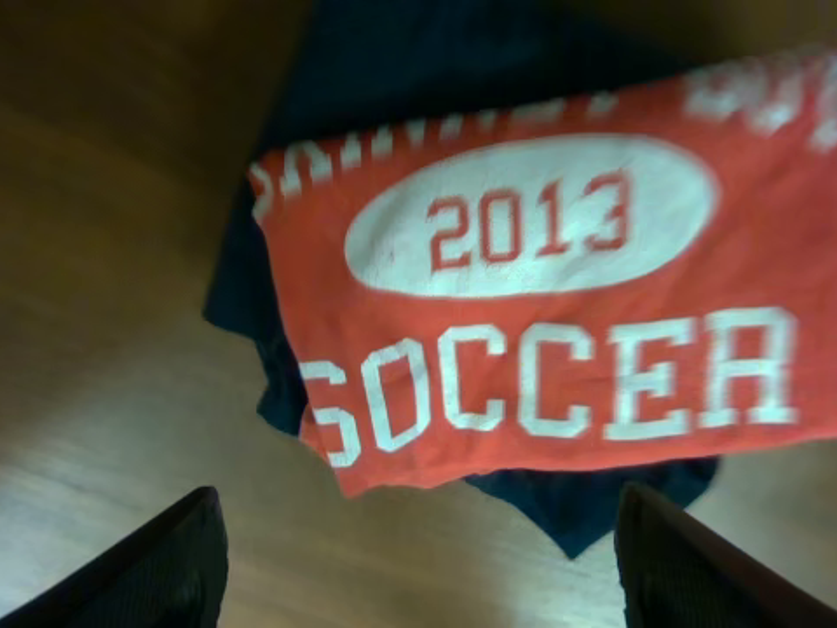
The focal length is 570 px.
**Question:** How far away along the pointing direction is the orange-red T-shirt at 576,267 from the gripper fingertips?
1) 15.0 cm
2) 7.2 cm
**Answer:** 1) 15.0 cm

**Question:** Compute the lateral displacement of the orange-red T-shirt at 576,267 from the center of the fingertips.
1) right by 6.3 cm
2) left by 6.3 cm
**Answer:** 1) right by 6.3 cm

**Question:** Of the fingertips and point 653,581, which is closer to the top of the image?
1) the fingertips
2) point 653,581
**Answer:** 1) the fingertips

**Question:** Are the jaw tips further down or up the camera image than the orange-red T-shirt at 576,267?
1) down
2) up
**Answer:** 1) down

